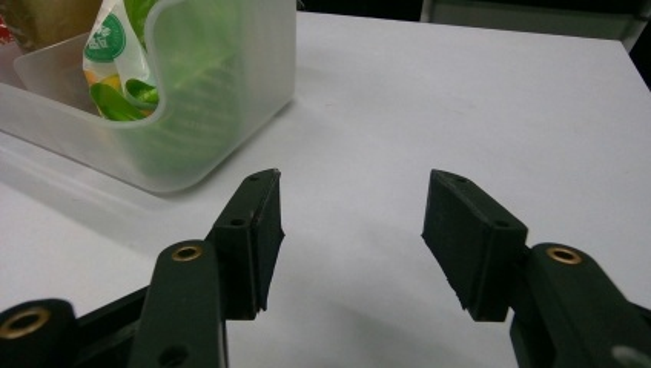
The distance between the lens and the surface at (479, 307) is 3.1 inches.
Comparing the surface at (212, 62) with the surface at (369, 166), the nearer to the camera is the surface at (212, 62).
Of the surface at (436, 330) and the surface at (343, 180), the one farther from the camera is the surface at (343, 180).
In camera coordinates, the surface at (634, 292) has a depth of 5.2 inches.
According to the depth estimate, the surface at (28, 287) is 5.5 inches from the camera.
